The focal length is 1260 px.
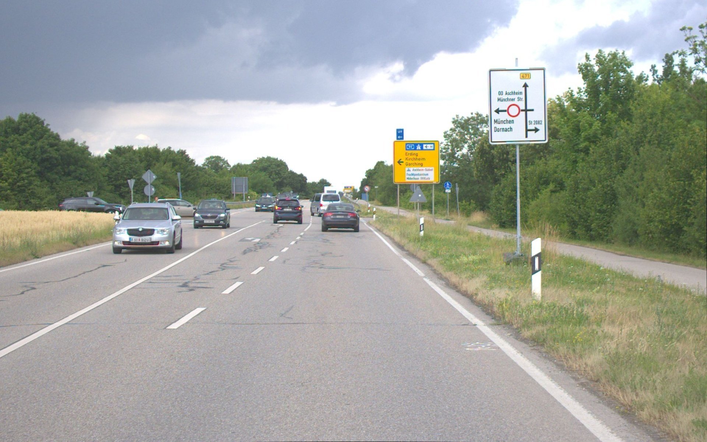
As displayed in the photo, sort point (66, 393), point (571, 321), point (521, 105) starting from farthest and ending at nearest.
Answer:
point (521, 105), point (571, 321), point (66, 393)

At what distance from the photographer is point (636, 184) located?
145 feet

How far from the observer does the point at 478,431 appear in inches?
329

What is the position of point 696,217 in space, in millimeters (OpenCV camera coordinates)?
(9891, 33, 36188)

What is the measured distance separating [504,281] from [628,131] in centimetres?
2918

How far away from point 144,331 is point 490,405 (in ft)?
20.0

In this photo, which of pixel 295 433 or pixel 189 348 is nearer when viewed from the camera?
pixel 295 433

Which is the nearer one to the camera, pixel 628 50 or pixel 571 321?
pixel 571 321

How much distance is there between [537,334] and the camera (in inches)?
548

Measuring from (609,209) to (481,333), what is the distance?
33.5 metres

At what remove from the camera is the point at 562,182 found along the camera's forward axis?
64725 millimetres

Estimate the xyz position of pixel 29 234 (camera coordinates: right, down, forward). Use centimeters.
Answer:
(-988, 56, 3876)

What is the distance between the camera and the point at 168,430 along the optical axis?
8372 mm

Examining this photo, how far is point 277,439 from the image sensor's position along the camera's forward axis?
26.7 feet

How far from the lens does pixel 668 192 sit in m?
37.0

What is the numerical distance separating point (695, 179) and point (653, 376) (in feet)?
91.0

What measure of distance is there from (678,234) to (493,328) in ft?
76.2

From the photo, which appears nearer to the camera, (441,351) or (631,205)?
(441,351)

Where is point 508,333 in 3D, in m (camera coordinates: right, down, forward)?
(1.81, 1.34, 14.56)

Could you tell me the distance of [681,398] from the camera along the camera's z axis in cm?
881

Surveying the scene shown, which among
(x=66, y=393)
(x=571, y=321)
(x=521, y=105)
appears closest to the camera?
(x=66, y=393)

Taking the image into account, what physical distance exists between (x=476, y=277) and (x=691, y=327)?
949 cm

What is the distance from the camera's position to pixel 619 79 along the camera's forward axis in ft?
183
